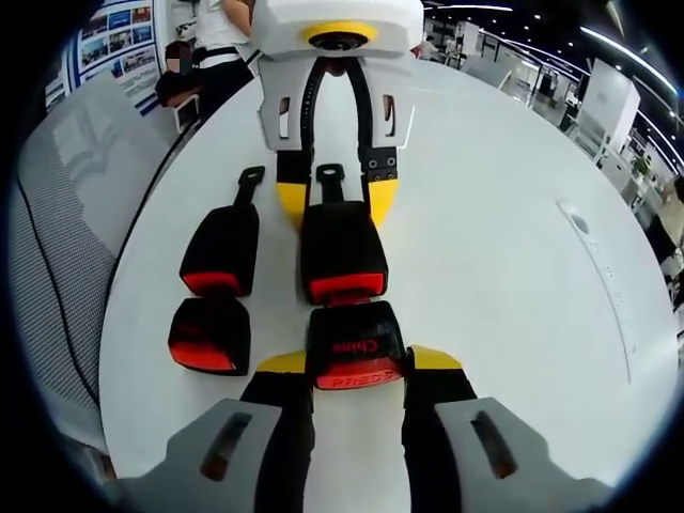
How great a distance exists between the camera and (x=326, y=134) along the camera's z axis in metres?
0.280

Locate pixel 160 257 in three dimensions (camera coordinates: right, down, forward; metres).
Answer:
(-0.185, 0.002, 0.168)

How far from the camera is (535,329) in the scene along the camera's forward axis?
13.1 cm

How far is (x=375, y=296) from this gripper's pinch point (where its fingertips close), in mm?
42

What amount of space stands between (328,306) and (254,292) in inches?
2.31

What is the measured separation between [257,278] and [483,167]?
300mm

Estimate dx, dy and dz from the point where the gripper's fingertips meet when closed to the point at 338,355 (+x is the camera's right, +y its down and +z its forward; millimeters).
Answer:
(-9, -11, -17)

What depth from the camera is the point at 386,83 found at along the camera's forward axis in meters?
0.108

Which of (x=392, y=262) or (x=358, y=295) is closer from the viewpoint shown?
(x=358, y=295)

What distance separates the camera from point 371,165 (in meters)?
0.145

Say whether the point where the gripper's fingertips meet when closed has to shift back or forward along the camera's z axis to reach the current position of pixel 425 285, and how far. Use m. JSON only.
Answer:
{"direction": "forward", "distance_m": 0.031}

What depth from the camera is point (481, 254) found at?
6.80 inches

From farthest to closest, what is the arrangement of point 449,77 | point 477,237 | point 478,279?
point 449,77 → point 477,237 → point 478,279

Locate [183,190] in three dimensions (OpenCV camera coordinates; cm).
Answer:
(-21.1, -8.3, 22.5)

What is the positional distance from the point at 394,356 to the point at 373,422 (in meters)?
0.045

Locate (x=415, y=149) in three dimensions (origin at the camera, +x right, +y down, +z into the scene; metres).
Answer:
(0.087, -0.138, 0.262)

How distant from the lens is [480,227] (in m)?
0.191

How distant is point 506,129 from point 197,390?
0.630 m

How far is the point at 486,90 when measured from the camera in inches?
24.23

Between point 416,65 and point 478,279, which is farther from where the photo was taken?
point 416,65

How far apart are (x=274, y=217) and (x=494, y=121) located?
51.3cm

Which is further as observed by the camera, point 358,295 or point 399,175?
point 399,175

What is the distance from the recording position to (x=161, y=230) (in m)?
0.188

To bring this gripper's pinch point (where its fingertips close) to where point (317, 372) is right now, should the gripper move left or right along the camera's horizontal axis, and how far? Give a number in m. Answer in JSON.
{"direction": "left", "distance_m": 0.020}

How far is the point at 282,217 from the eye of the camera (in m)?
0.192

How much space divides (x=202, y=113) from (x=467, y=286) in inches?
63.83

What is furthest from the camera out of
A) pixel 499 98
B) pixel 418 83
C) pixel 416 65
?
pixel 416 65
